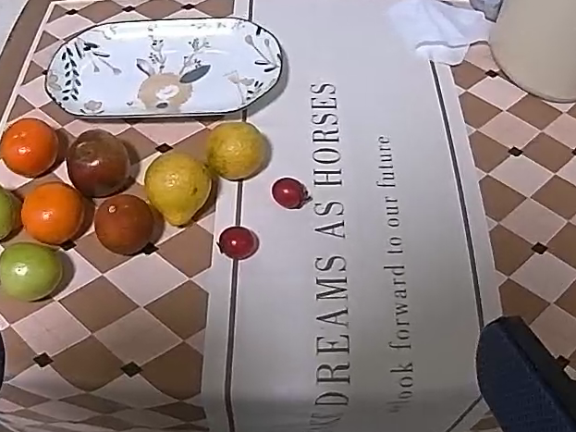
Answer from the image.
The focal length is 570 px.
Please estimate the real-world length of the plate, taking its longest visible dimension. Use inches. Just the number.
10.9

How much is the distance from the beige utensil holder at (x=564, y=14) to the plate at (x=199, y=65)? Use inches. Just the number.
16.5

Give me the depth of the beige utensil holder. Use inches. Just the number.
20.8

